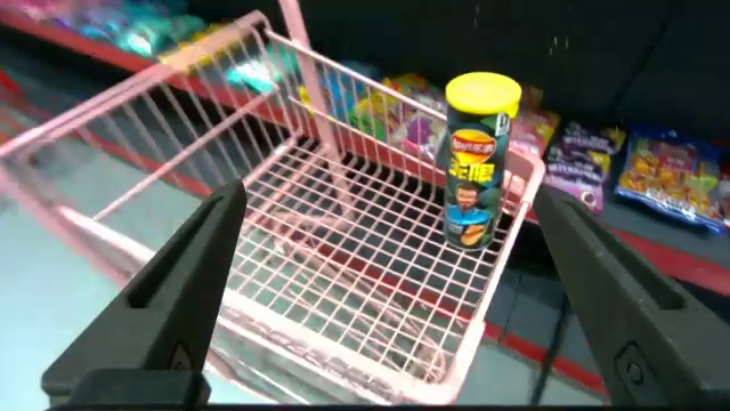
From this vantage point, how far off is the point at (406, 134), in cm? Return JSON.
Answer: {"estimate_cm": 75.5}
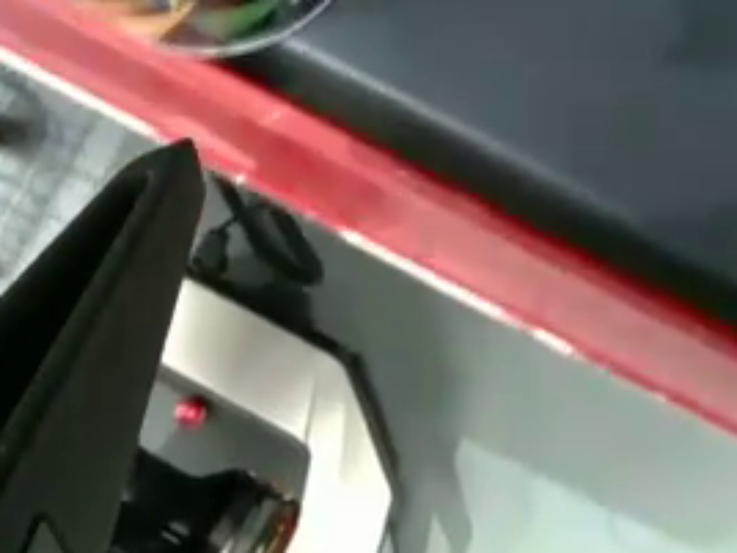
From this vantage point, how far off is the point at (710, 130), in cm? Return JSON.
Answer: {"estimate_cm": 17.2}
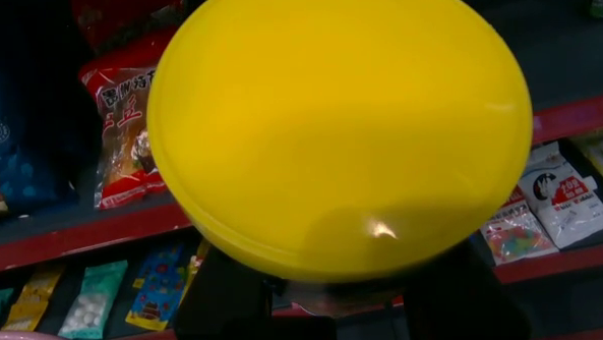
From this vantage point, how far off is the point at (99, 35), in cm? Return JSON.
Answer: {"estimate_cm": 57.9}
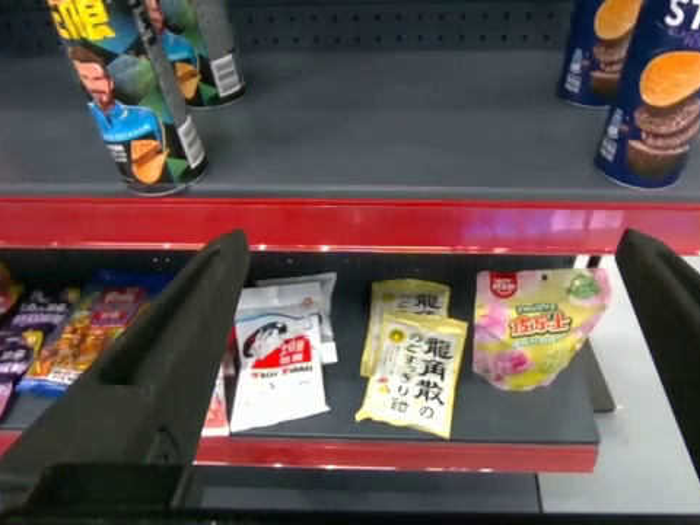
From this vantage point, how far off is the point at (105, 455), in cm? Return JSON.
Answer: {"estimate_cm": 7.1}
